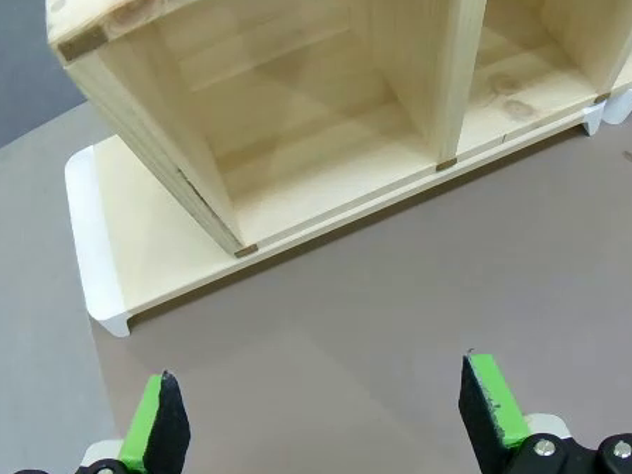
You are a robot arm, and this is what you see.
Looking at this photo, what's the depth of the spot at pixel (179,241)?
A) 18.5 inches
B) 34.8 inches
A

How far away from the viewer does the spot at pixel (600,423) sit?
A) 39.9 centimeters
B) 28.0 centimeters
A

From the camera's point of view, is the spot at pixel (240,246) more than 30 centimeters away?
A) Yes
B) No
A

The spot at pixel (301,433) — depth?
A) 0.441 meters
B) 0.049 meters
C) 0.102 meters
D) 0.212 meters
A

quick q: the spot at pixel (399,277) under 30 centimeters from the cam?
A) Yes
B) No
B

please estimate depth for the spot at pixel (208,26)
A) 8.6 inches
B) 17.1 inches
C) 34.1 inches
B

